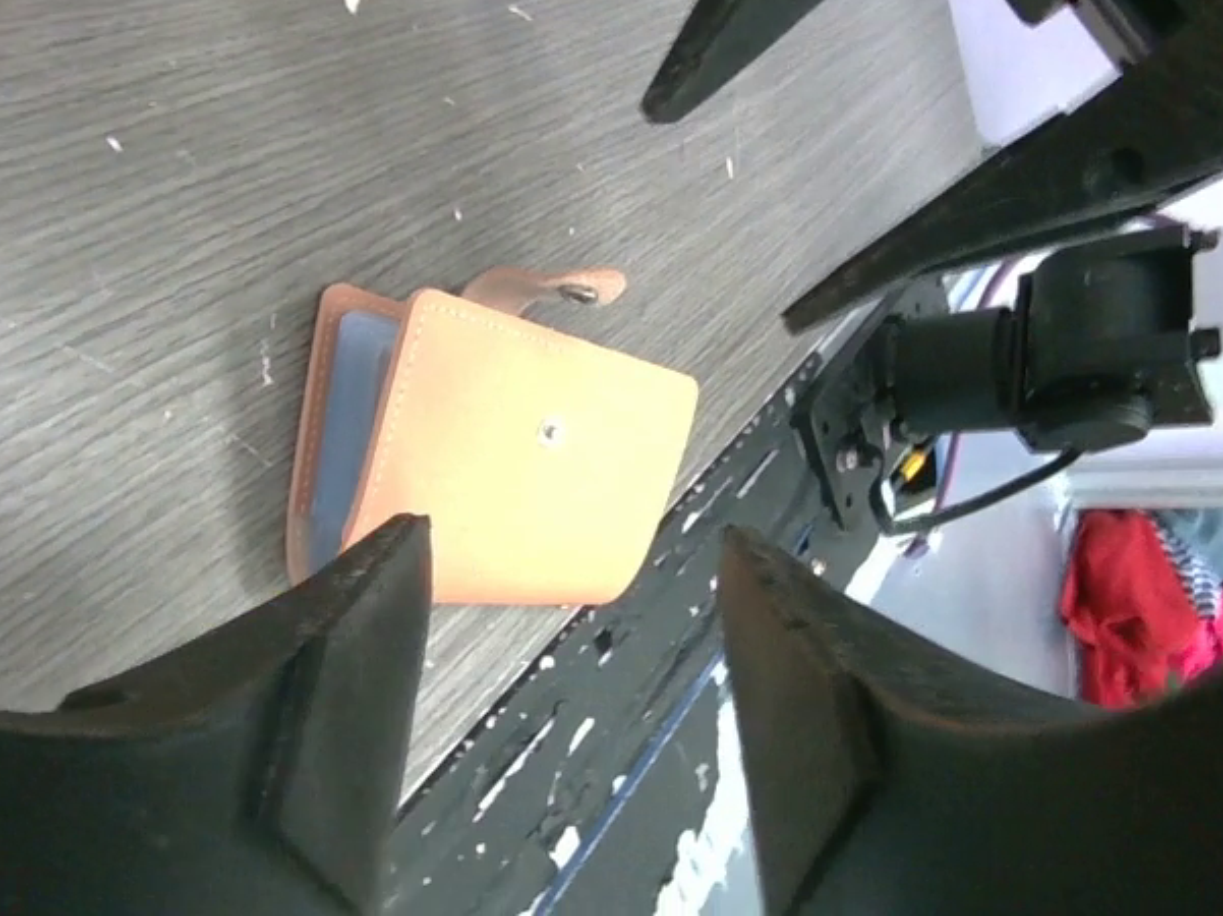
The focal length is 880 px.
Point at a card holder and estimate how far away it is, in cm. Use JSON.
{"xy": [487, 426], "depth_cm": 20.9}
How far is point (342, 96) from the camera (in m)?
0.23
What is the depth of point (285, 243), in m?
0.21
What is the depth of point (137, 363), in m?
0.19
